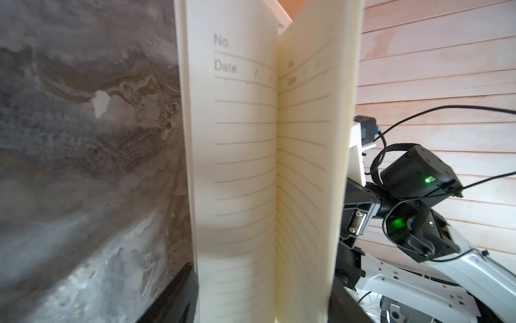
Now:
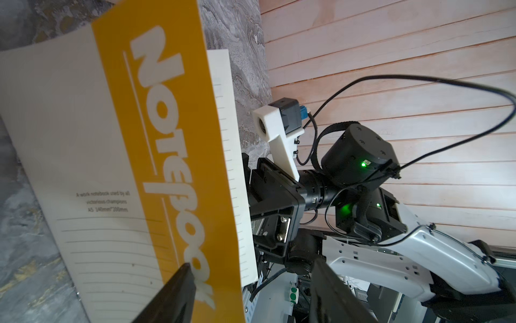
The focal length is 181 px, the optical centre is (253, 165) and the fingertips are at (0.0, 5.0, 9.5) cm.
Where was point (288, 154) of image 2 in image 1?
[360, 162]
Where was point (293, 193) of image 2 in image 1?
[368, 194]
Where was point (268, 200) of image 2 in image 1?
[351, 194]
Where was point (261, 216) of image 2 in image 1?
[343, 207]
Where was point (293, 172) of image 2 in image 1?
[361, 178]
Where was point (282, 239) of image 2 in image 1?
[354, 232]
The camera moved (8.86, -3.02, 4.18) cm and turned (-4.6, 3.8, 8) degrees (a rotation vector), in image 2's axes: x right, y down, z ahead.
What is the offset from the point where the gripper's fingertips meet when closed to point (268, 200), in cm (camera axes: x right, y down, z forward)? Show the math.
Same point in image 1: (351, 194)
Lens distortion: small
With the camera's turn undone = (351, 194) rotated by (4.6, -3.8, -8) degrees = (337, 166)
Parallax in x = 337 - 268 = 69 px
Pixels from centre = 337 - 253 = 84 px
Depth = (focal length * move right - pixels from centre * move ahead) / parallax = (181 * 8.86 - 84 * 4.18) / 69 = (1603.66 - 351.12) / 69 = 1252.54 / 69 = 18.2 cm
Right of the camera ~ 1.5 cm
Down from the camera ~ 3.3 cm
Offset = (right, down, depth) - fingertips = (1.5, 3.3, 18.2) - (0.0, 5.0, 9.5) = (1.5, -1.7, 8.7) cm
Is that point where the fingertips would close? no
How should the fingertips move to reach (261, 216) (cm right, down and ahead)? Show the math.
Same point in image 1: (343, 207)
Lens distortion: small
With the camera's turn undone = (343, 207) rotated by (4.6, -3.8, -8) degrees = (331, 179)
Parallax in x = 331 - 261 = 70 px
Pixels from centre = 331 - 253 = 78 px
Depth = (focal length * move right - pixels from centre * move ahead) / parallax = (181 * 8.86 - 78 * 4.18) / 70 = (1603.66 - 326.04) / 70 = 1277.62 / 70 = 18.3 cm
Right of the camera ~ 0.8 cm
Down from the camera ~ 4.9 cm
Offset = (right, down, depth) - fingertips = (0.8, 4.9, 18.3) - (0.0, 5.0, 9.5) = (0.8, -0.1, 8.8) cm
Is that point where the fingertips would close? no
